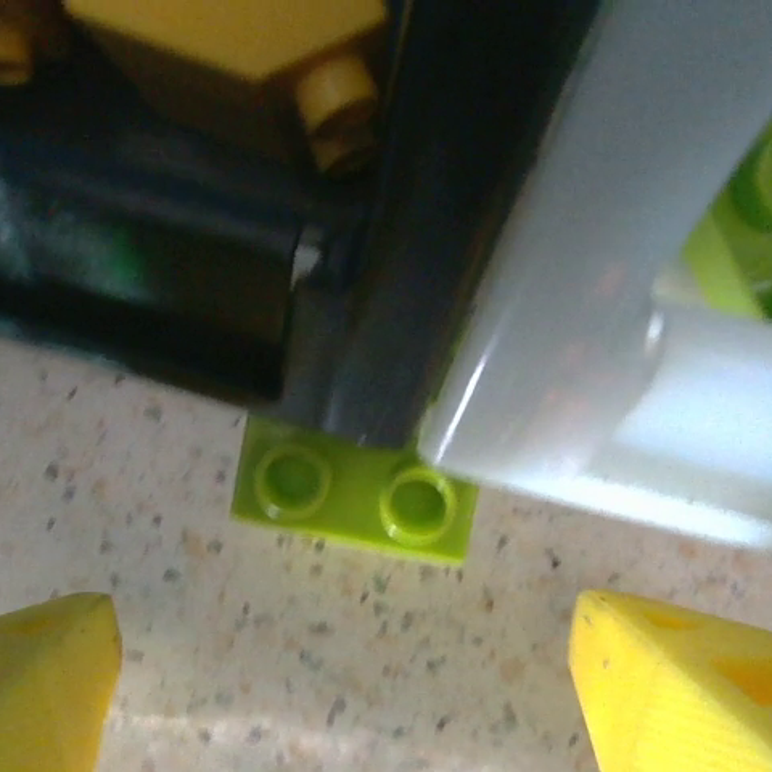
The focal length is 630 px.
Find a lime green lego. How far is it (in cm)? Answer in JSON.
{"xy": [353, 502], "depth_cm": 8.0}
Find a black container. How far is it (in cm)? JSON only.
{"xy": [58, 242], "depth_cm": 6.1}
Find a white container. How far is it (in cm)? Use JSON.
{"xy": [573, 274], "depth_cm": 4.5}
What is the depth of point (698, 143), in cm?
3.7
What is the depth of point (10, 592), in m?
0.10
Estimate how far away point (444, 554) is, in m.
0.08
